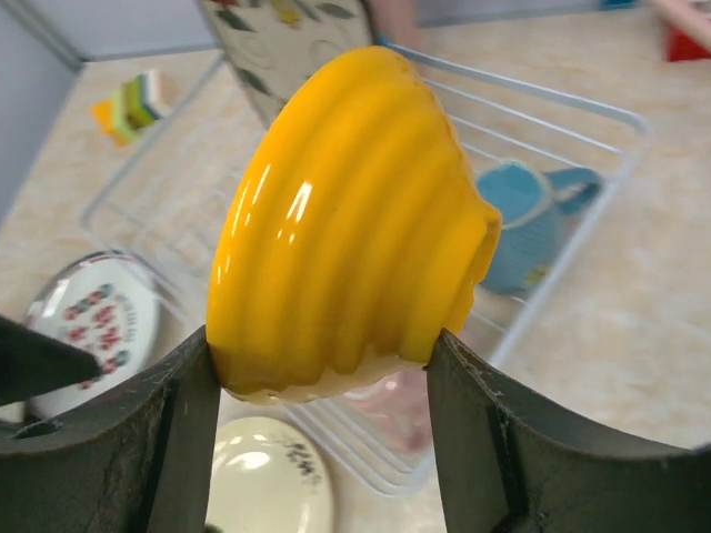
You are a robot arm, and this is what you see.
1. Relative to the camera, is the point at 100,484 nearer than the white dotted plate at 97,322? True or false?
true
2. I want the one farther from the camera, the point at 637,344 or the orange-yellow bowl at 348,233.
the point at 637,344
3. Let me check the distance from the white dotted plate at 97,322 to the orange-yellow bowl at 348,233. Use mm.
526mm
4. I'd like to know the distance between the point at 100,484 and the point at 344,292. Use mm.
69mm
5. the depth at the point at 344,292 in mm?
120mm
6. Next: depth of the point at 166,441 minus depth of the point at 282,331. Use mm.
-30mm
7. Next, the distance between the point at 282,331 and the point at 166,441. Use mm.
38mm
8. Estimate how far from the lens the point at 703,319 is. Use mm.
375mm
